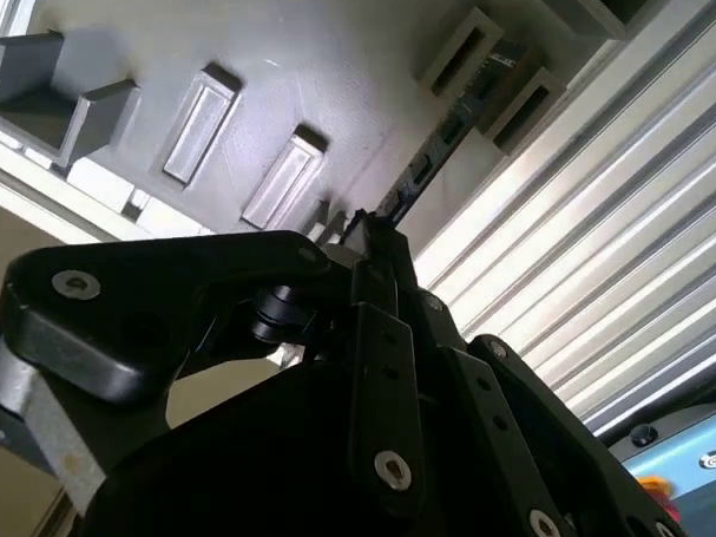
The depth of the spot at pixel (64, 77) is 0.210 m.
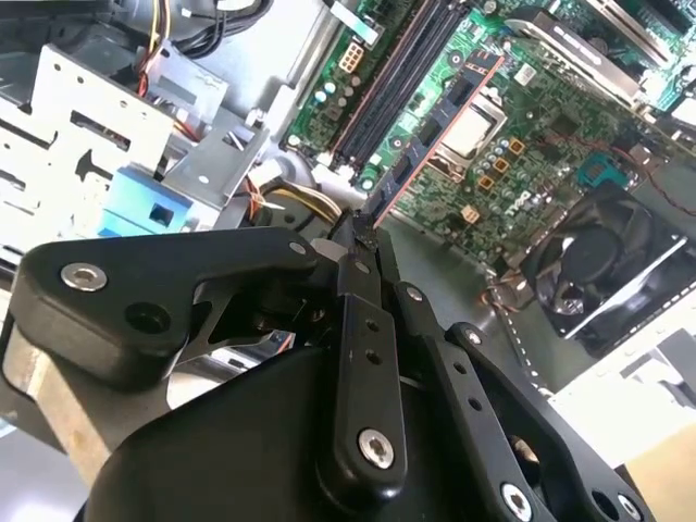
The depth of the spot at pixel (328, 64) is 0.324 m.
